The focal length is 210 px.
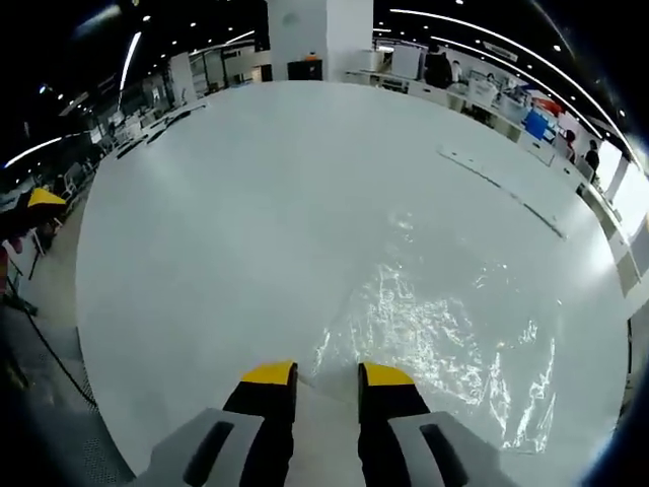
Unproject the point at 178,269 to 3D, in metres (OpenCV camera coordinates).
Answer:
(-0.138, 0.007, 0.169)

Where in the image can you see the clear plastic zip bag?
(446, 345)

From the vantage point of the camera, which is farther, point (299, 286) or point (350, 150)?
point (350, 150)

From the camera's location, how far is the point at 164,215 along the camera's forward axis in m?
0.217

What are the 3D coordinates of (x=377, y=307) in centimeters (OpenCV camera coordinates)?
(3.8, 3.3, 14.9)

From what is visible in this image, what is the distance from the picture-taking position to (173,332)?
13.4 cm

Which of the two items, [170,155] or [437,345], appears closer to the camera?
[437,345]

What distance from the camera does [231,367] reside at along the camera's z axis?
123 mm

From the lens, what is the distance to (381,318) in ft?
0.472

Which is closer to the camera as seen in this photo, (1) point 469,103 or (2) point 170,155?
(2) point 170,155

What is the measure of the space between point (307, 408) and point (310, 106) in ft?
2.058

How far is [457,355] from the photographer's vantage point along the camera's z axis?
12.3 cm

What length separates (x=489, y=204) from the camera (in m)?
0.226

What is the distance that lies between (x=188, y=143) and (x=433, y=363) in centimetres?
58.5

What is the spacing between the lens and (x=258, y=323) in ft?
0.467

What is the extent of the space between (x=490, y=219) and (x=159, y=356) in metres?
0.372

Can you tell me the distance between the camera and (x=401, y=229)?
0.193 meters

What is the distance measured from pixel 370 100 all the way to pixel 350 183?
0.526 meters
